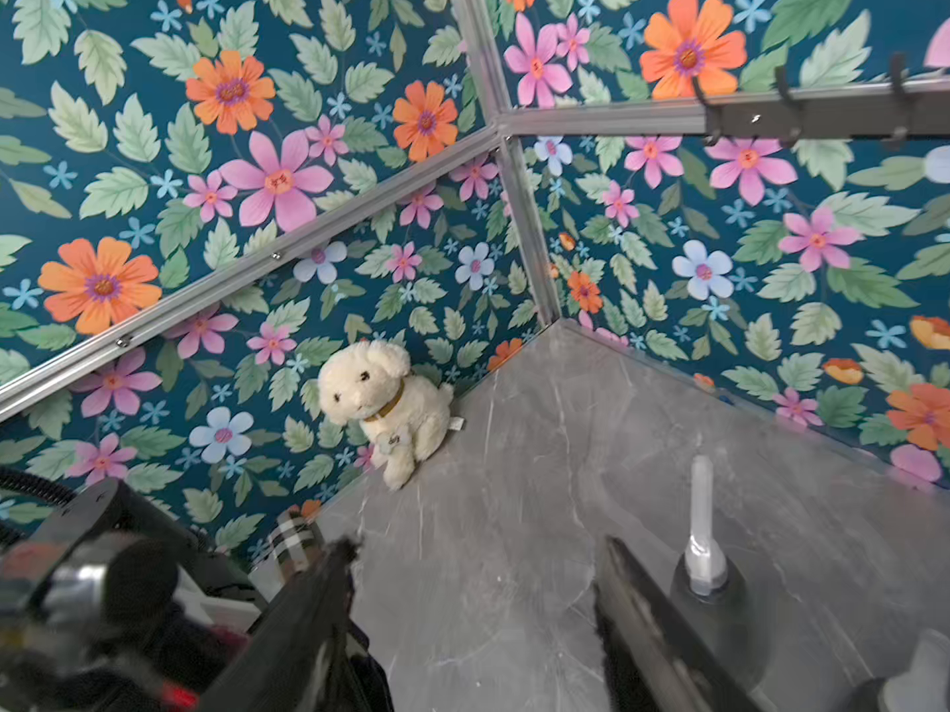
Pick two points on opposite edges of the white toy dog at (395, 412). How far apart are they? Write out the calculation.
Actual size ~ 22.5 cm
Edges: (336, 353), (434, 451)
Size in the image = sqrt((434 - 336)**2 + (451 - 353)**2) = 139 px
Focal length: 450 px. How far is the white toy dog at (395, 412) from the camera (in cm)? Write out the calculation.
Distance = focal length * actual size / size in the image = 450 * 22.5 / 139 = 72.8 cm
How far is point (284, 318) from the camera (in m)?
0.695
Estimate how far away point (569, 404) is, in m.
0.759
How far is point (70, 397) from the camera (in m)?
0.572
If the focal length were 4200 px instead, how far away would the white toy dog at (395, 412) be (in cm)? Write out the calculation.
Distance = focal length * actual size / size in the image = 4200 * 22.5 / 139 = 679.9 cm
